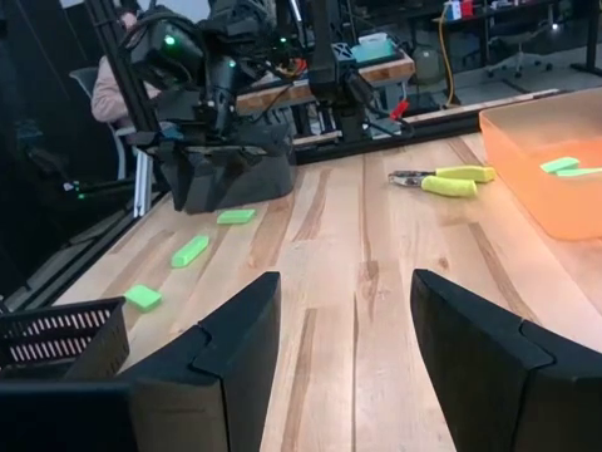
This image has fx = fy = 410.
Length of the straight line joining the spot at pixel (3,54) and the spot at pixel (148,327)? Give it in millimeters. Straight line: 3227mm.
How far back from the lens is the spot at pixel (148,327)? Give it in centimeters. Looks like 40.5cm.
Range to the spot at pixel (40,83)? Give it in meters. 3.047m or so.
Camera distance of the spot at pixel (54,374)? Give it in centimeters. Approximately 37.1cm.
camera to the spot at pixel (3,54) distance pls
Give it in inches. Estimated at 108.9in.
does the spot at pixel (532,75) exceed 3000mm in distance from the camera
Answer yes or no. Yes.
